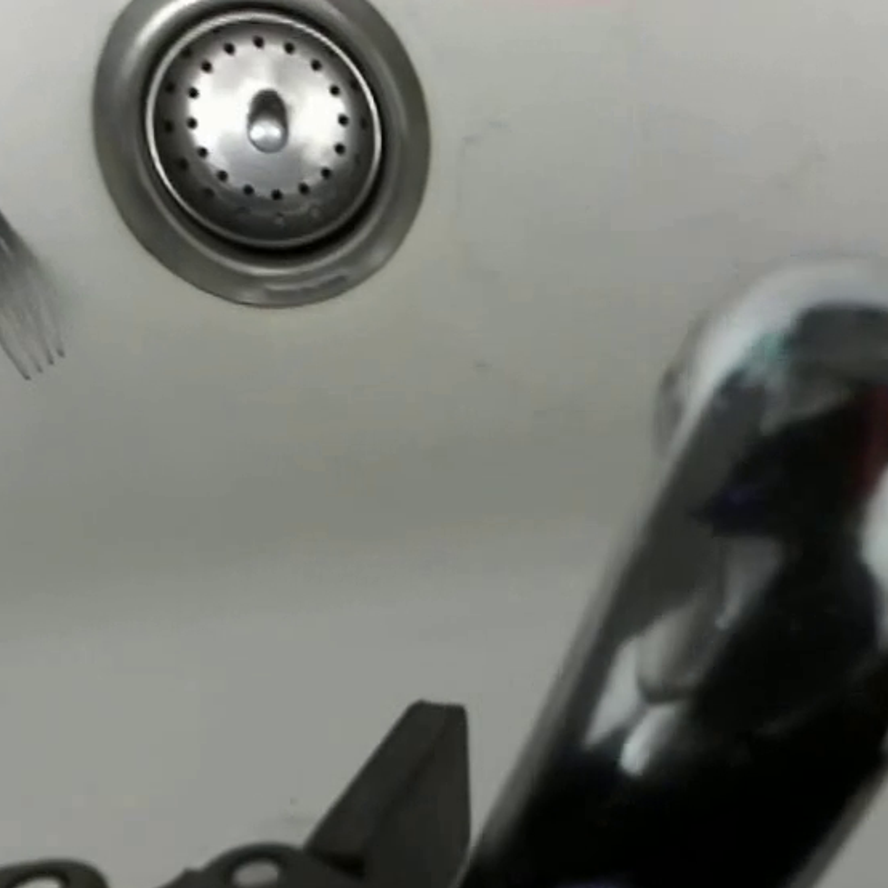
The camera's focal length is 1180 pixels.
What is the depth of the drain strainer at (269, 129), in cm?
40.6
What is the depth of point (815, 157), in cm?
40.9
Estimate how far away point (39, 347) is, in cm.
42.3
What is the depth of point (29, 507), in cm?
44.2
